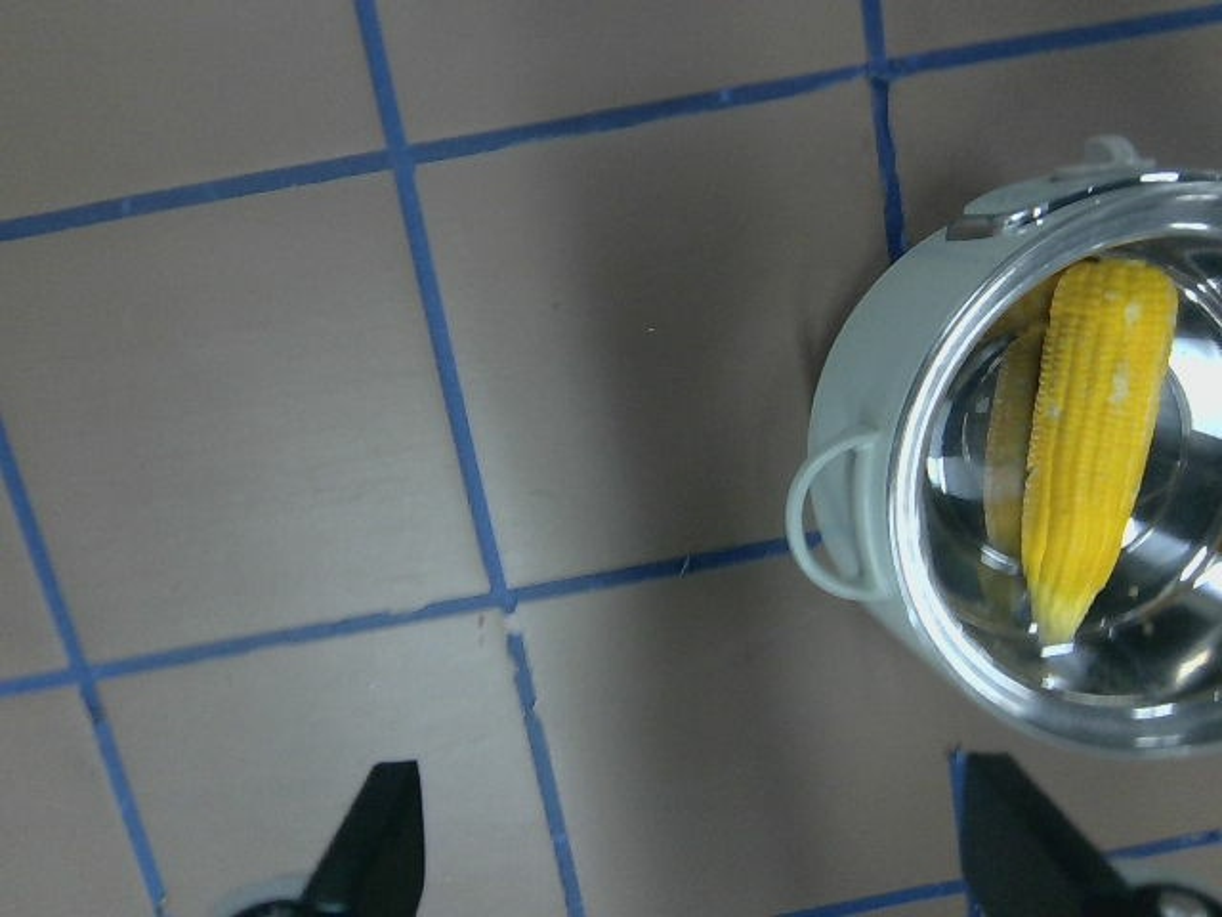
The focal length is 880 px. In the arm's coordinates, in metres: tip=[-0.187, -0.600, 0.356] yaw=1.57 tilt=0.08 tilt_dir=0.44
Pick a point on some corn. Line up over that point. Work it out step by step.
Corn: at (1110, 335)
Spot straight below the gripper: (619, 463)
Offset right in the picture ≈ 0.214 m
Offset up in the picture ≈ 0.071 m
Picture right, in the arm's axes = (cos(yaw), sin(yaw)) = (cos(1.57), sin(1.57)) = (0.001, 1.000)
Picture up, in the arm's axes = (-sin(yaw), cos(yaw)) = (-1.000, 0.001)
Move = offset right * picture right + offset up * picture up = 0.214 * (0.001, 1.000) + 0.071 * (-1.000, 0.001) = (-0.071, 0.214) m
New position = tip + move = (-0.187, -0.600) + (-0.071, 0.214) = (-0.258, -0.386) m
Distance to move = sqrt((-0.071)^2 + 0.214^2) = 0.225 m
Lined up already (within 0.02 m)? 0.225 >= 0.02, so no
